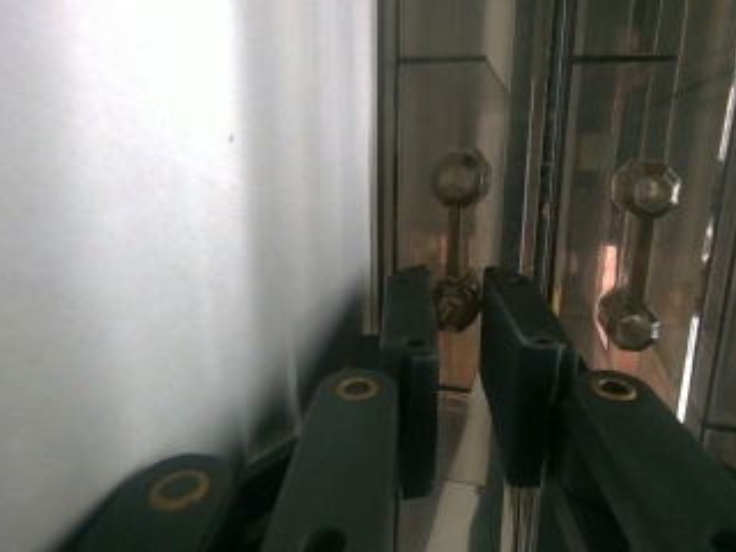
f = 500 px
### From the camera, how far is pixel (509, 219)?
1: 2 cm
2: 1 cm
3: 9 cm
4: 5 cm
3

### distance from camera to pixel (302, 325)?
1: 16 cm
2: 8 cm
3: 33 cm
2

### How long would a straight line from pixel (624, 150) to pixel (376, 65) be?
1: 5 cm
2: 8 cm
1

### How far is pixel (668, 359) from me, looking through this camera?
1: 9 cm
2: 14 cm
1

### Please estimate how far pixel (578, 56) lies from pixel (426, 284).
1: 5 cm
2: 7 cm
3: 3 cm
1

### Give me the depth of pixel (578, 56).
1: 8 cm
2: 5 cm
1

